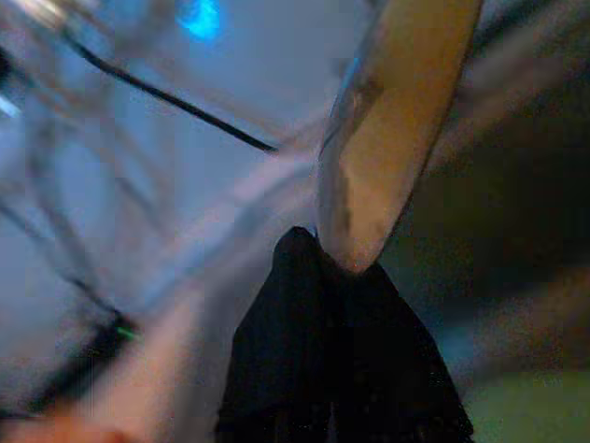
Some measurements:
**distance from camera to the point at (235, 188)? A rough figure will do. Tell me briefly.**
The camera is 38 centimeters from the point at (235, 188).

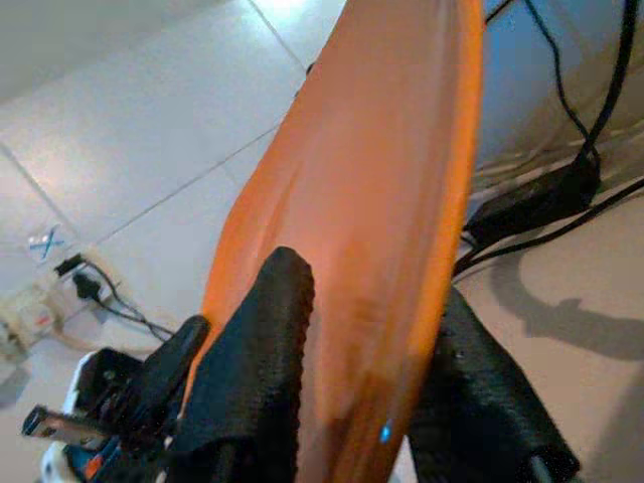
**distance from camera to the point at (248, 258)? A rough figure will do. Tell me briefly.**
The camera is 24 centimeters from the point at (248, 258).

